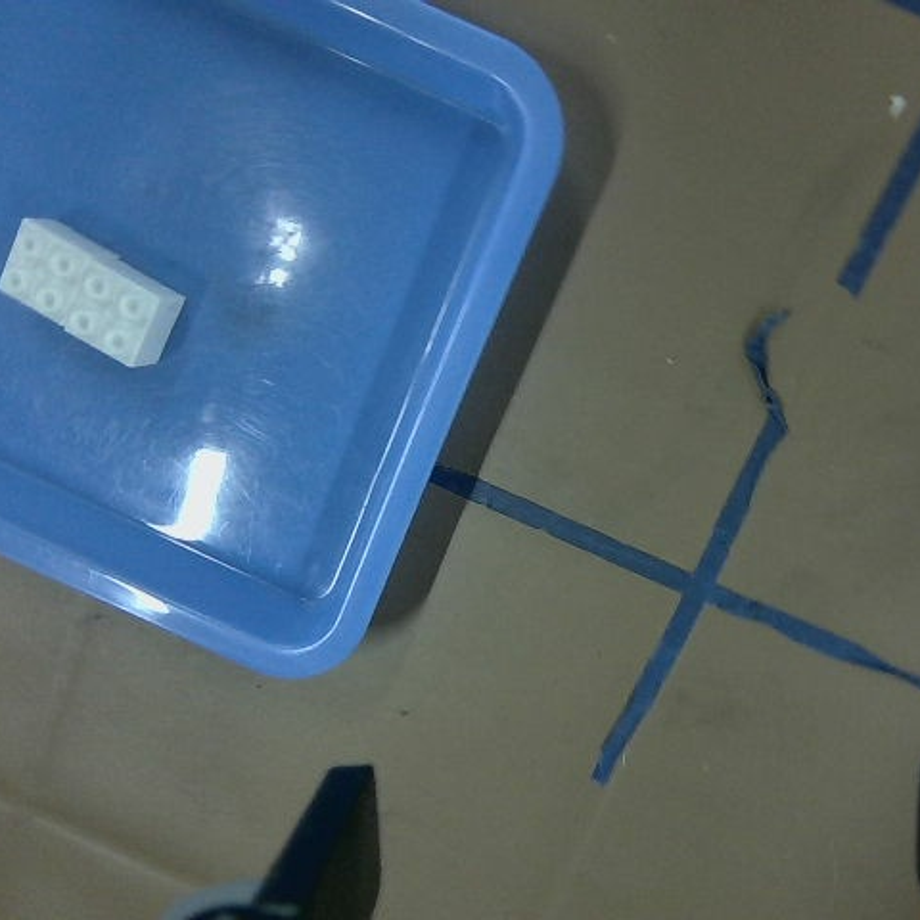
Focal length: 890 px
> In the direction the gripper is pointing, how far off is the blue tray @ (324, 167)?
0.216 m ahead.
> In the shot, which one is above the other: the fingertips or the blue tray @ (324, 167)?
In the shot, the blue tray @ (324, 167) is above the fingertips.
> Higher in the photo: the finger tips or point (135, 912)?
In the photo, the finger tips appear higher than point (135, 912).
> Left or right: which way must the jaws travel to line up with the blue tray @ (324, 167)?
Left, as far as I can tell.
